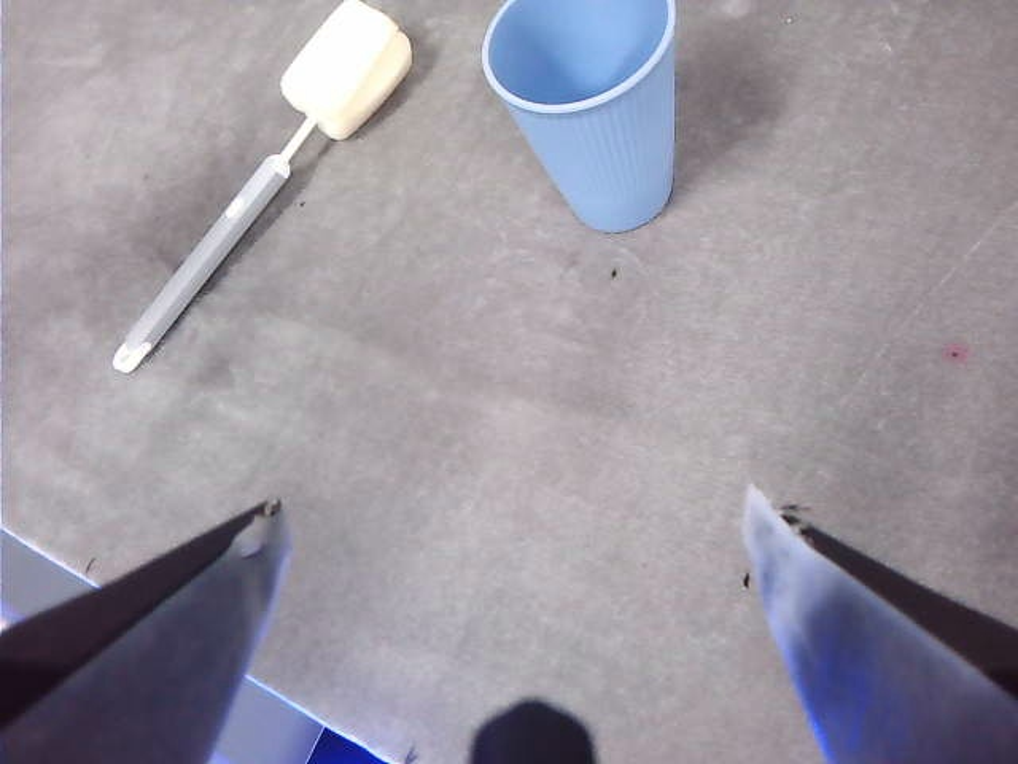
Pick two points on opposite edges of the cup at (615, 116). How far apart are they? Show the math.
Real span ~ 7.5 cm
Opposite edges: (512, 116), (675, 116)
Span in pixels = 675 - 512 = 163 px
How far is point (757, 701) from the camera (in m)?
0.055
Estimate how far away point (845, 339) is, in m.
0.325
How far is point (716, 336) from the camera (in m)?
0.344
